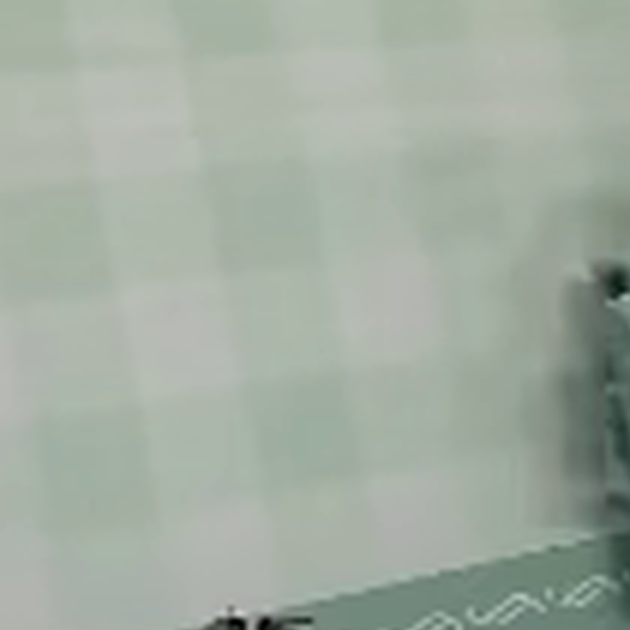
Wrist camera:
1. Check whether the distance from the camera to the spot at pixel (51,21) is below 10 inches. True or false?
False.
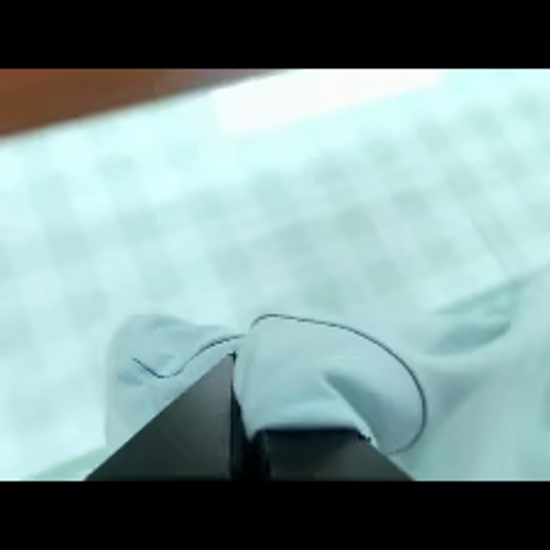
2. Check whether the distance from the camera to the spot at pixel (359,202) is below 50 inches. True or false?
True.
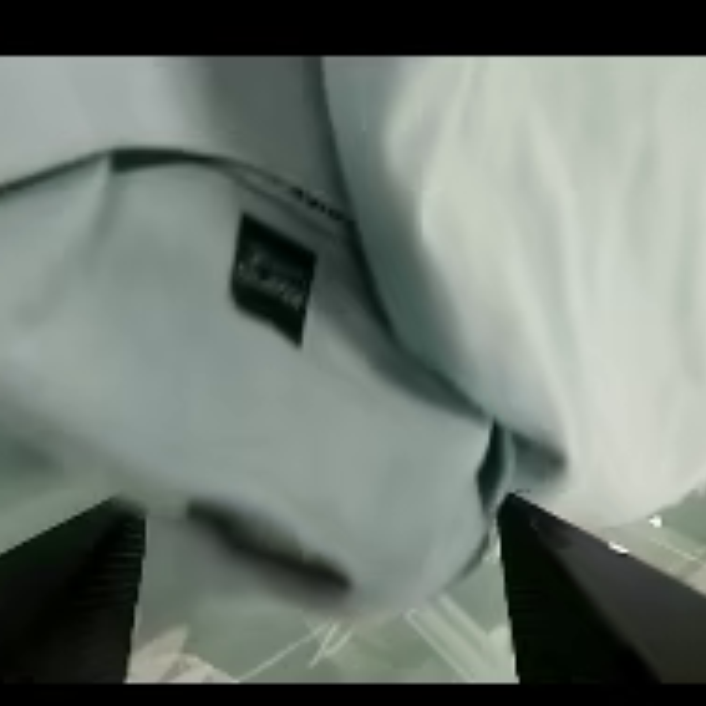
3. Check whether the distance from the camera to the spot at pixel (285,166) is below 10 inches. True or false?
True.
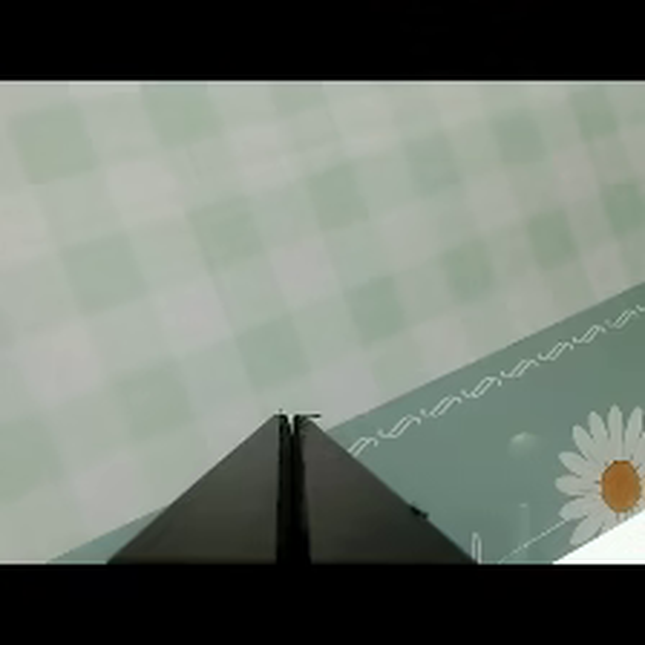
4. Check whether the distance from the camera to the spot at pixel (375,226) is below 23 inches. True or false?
True.
